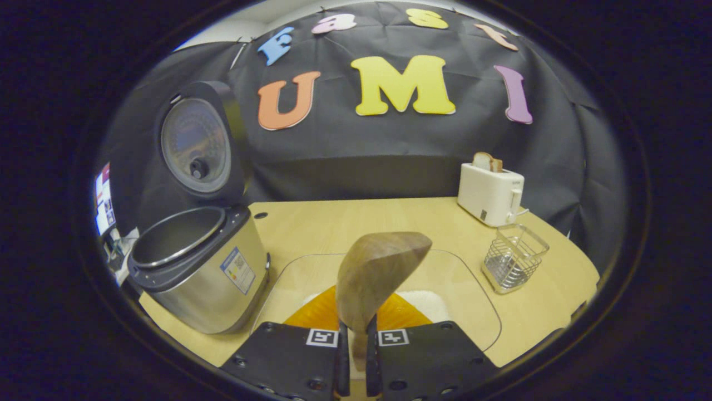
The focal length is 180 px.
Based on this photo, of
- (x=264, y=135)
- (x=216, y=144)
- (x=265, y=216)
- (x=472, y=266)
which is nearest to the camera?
(x=216, y=144)

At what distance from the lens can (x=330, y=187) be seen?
2.394ft

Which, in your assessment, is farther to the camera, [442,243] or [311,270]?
[442,243]

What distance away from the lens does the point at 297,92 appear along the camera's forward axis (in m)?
0.58

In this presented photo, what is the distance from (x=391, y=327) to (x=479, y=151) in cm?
68.5

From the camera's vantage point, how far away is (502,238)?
0.738 ft

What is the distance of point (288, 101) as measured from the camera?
23.66 inches

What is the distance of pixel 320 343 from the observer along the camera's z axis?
0.06 metres

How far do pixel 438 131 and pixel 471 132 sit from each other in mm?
123

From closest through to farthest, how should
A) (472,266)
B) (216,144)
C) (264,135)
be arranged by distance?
1. (216,144)
2. (472,266)
3. (264,135)

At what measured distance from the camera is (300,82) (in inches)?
21.88

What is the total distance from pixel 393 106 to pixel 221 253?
2.184 feet

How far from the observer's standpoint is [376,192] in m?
0.70

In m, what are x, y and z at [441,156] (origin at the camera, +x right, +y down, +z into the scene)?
(0.310, -0.241, 0.554)

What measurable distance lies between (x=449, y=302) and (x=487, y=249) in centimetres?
20.1

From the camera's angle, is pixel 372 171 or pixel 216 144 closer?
pixel 216 144

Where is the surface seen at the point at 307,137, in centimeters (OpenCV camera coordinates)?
(-17.6, -35.8, 64.7)

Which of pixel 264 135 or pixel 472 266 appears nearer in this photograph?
pixel 472 266

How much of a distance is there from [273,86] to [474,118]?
85.0cm

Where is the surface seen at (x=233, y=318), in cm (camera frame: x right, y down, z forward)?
(-16.4, 15.9, 17.3)

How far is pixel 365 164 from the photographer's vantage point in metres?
0.64

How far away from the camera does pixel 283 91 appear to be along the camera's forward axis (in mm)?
584

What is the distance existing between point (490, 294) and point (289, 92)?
980 millimetres
